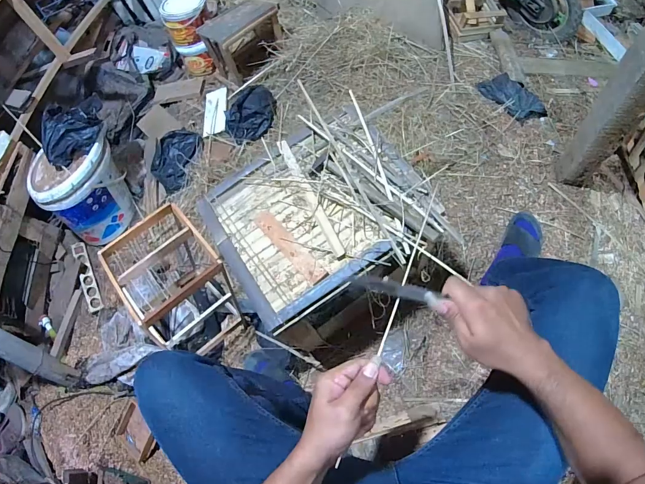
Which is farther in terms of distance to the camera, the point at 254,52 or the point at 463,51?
the point at 254,52

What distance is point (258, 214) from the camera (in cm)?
75.4

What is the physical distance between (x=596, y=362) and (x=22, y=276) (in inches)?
69.98

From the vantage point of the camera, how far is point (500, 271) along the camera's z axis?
2.821ft

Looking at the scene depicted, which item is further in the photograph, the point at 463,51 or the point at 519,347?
the point at 463,51

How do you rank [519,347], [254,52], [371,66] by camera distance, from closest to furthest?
1. [519,347]
2. [371,66]
3. [254,52]

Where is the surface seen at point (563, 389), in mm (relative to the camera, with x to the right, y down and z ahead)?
(256, 154, 319)

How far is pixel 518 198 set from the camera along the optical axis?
1.007 metres

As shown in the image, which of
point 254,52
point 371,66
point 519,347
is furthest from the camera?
point 254,52

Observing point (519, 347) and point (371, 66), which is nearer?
point (519, 347)

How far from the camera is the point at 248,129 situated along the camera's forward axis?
1261mm

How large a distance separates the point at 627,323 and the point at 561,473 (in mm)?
663

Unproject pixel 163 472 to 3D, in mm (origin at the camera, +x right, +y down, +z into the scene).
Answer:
(-466, 647, 864)

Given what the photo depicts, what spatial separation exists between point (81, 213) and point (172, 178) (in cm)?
35.0

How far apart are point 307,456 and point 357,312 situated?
625 mm

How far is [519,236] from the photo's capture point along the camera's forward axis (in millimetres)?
931

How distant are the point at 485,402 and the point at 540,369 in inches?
6.68

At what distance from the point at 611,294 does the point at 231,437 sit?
1.933ft

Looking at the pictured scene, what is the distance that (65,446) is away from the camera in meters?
0.828

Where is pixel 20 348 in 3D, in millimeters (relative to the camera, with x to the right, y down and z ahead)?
(-883, 287, 801)

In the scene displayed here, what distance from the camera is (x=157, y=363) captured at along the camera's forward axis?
50.1cm

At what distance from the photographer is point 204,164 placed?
1.218 m

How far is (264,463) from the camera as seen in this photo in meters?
0.470
